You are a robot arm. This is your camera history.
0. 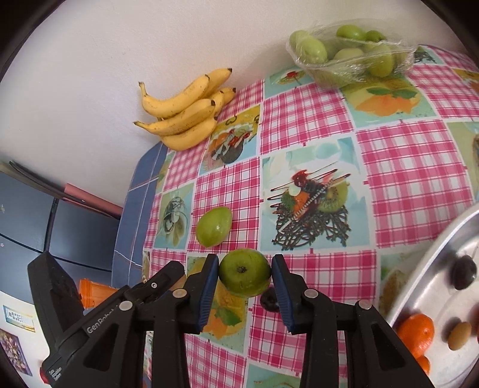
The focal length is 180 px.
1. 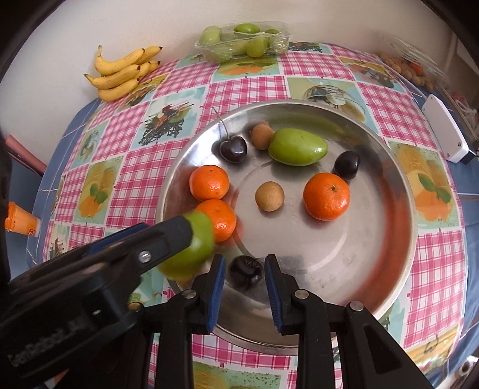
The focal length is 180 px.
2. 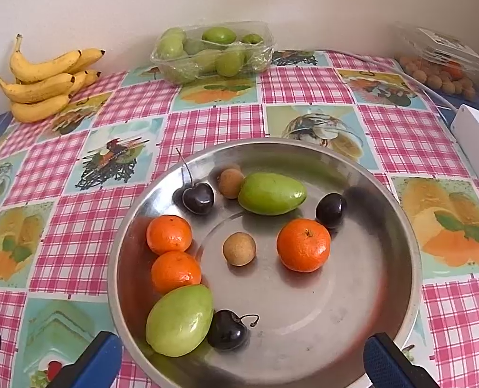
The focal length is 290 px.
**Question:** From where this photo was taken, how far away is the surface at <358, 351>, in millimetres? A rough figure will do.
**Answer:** 166

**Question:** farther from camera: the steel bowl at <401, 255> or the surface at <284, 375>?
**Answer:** steel bowl at <401, 255>

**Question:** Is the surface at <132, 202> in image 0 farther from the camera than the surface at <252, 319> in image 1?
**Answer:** yes

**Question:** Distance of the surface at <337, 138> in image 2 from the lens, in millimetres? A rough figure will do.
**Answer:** 317

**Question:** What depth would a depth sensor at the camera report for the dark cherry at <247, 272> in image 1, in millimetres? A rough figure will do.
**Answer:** 121

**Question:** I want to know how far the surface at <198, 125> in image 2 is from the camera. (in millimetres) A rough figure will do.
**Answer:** 353

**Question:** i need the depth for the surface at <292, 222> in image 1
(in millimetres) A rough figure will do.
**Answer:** 161

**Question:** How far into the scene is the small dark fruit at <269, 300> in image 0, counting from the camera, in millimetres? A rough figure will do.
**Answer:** 149

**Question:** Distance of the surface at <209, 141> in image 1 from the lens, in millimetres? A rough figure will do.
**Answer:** 179

